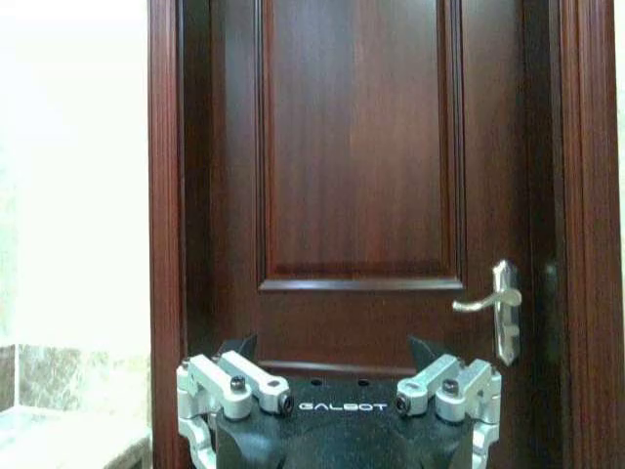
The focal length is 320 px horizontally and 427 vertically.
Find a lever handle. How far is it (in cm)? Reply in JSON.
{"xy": [509, 297], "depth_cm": 57.7}
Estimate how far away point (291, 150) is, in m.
0.728
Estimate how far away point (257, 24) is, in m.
0.754
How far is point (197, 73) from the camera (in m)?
0.726
